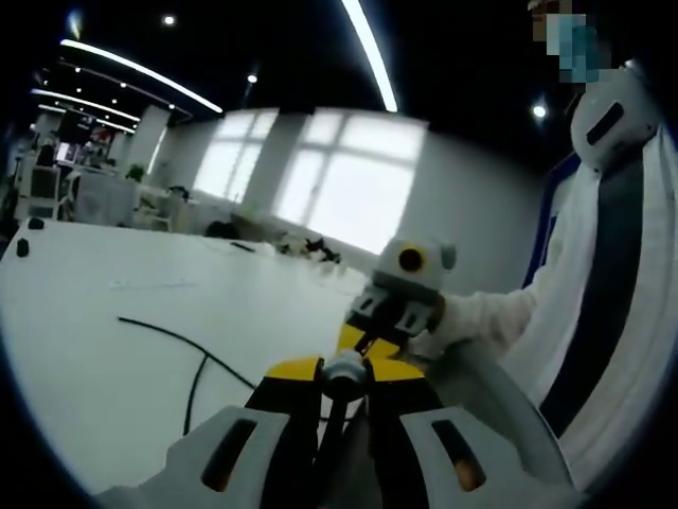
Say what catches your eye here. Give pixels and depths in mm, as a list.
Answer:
- gland (343, 368): 92 mm

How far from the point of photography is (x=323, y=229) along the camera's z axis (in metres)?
2.756

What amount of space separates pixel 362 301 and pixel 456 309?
0.477ft

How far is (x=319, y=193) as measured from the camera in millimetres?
2771

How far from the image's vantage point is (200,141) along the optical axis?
142.31 inches

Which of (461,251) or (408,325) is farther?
(461,251)

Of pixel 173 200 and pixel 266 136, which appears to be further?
pixel 266 136

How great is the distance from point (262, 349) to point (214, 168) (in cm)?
409.7

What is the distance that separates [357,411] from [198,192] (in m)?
4.487

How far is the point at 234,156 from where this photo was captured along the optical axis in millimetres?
3259

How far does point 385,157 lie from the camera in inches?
97.98

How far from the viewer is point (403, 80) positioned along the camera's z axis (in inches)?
76.08

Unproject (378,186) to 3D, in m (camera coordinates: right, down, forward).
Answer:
(0.432, -0.819, 2.523)

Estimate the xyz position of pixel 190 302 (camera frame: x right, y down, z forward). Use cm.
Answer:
(-40.0, 12.3, 48.6)

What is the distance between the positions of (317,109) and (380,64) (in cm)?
160.1

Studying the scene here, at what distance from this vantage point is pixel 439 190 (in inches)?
89.26

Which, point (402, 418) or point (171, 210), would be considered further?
point (171, 210)

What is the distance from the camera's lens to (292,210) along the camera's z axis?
9.482 ft
